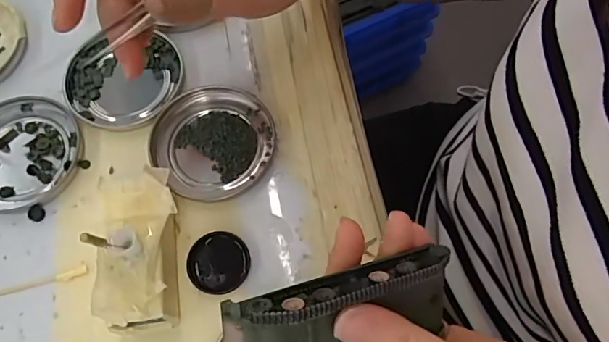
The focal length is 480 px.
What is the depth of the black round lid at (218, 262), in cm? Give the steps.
Edges: (186, 262), (250, 262)
True span ≈ 3.8 cm
Apparent span = 250 − 186 = 64 px
Depth = focal length × true span ÷ apparent span = 480 × 3.8 ÷ 64 = 28.5 cm
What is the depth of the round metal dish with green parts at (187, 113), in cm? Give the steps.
Edges: (149, 143), (275, 143)
True span ≈ 8.2 cm
Apparent span = 275 − 149 = 126 px
Depth = focal length × true span ÷ apparent span = 480 × 8.2 ÷ 126 = 31.2 cm
